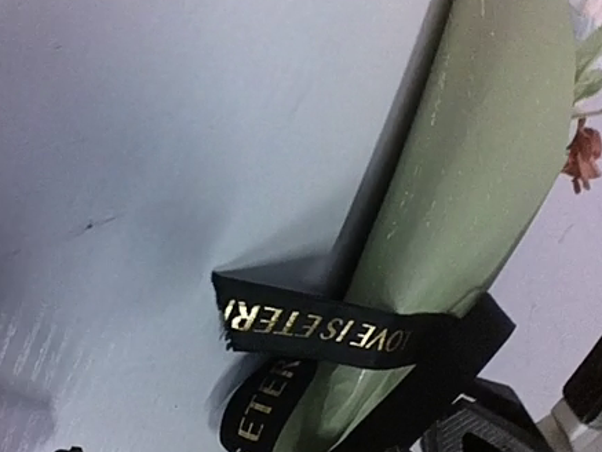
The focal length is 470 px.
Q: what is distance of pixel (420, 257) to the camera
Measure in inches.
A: Roughly 6.7 in.
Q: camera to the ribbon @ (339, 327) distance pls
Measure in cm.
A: Roughly 15.8 cm.
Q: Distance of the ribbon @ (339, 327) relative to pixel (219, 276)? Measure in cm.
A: Roughly 5.4 cm.
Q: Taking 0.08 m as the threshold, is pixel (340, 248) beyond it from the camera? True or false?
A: True.
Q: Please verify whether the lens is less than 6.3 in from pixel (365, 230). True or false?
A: False.
